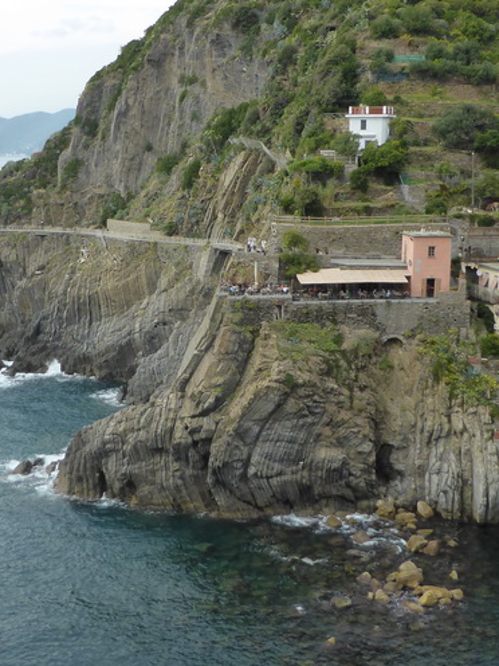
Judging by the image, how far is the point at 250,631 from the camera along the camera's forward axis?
1592 inches

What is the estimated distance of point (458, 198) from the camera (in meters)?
67.5

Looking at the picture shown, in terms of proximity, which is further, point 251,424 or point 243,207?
point 243,207

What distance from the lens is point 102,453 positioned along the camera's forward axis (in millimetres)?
54942

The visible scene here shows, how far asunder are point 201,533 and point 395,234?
2555cm

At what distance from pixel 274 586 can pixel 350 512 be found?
9.61 metres

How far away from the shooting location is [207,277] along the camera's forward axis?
7435cm

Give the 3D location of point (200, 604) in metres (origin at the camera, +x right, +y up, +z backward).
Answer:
(-2.34, -12.91, -42.85)

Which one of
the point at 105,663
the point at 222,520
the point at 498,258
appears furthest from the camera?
the point at 498,258

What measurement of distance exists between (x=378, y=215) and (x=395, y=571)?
29.3 m

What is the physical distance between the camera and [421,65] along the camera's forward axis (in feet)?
266

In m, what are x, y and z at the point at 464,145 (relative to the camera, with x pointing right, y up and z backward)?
(16.95, 14.75, -72.99)

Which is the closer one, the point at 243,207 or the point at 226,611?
the point at 226,611

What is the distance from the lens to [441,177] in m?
68.9

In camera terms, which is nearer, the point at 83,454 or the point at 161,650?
the point at 161,650

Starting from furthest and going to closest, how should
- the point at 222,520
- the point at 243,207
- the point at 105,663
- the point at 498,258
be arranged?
the point at 243,207
the point at 498,258
the point at 222,520
the point at 105,663

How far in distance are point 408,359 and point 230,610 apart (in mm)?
21023

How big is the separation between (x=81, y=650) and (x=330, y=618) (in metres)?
11.3

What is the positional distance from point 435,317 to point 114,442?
21389 mm

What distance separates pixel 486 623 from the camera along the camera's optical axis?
4089cm

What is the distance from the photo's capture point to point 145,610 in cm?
4251

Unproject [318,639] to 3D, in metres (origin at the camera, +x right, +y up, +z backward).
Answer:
(3.00, -13.40, -39.60)

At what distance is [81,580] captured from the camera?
1791 inches
